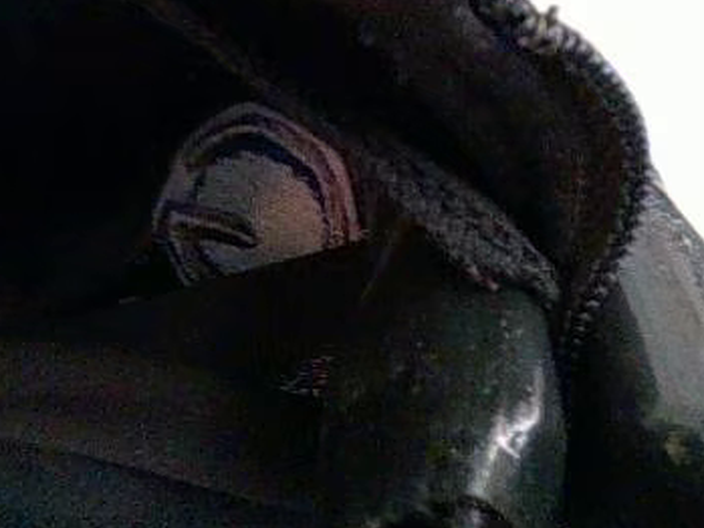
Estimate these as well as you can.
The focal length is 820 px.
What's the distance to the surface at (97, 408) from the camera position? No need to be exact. Somewhere near 9cm.
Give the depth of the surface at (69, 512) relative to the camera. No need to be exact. Roughly 8cm.
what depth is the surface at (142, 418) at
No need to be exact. 9cm, roughly.
